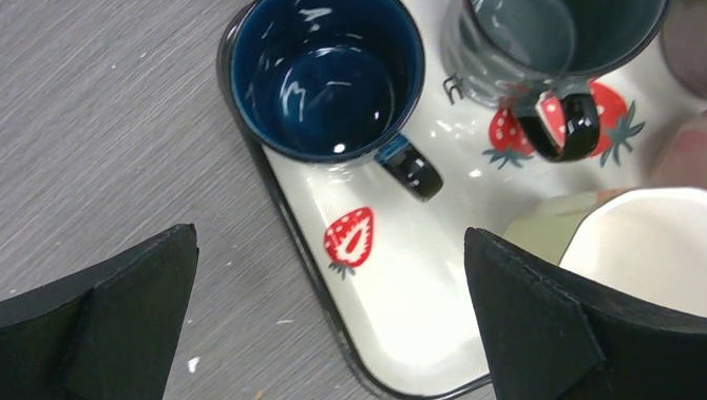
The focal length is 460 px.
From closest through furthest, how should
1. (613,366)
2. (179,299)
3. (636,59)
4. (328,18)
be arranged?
(613,366) → (179,299) → (328,18) → (636,59)

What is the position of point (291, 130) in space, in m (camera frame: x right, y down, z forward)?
(-0.038, -0.043, 0.277)

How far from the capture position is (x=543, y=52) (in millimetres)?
276

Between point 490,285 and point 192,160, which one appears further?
point 192,160

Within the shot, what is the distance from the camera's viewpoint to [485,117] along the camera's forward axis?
0.285 metres

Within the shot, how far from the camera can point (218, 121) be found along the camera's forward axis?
292 millimetres

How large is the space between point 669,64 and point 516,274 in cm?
24.9

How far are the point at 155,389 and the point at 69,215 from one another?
227mm

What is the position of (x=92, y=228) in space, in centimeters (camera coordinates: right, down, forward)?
(-17.2, 1.9, 29.3)

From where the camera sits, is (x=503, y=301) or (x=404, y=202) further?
(x=404, y=202)

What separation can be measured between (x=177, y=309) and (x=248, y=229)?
0.160m

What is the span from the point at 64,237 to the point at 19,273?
0.129 ft

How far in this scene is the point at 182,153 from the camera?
0.959ft

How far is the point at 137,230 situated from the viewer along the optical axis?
0.958 ft

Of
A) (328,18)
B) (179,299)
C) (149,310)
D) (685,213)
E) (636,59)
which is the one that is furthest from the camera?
(636,59)

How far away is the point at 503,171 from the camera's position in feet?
0.932

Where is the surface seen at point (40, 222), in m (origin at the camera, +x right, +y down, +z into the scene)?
(-0.209, 0.015, 0.294)

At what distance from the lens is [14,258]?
29.4 cm

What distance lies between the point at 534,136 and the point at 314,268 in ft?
0.483

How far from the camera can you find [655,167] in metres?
0.271

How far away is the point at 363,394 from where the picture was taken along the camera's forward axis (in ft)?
0.939

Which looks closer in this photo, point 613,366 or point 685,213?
point 613,366

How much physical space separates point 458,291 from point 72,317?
0.768 ft
